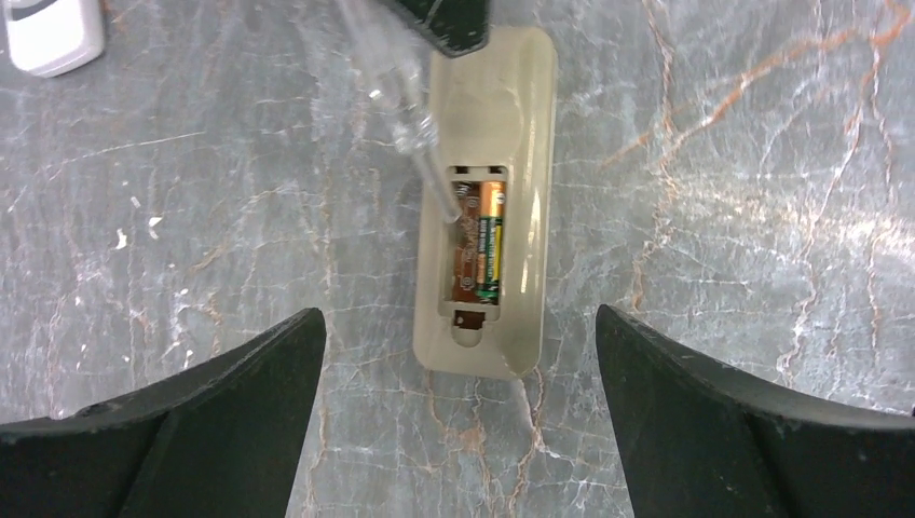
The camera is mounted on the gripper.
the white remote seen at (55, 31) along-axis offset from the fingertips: 6.8 inches
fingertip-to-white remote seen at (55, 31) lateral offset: 8.5 inches to the left
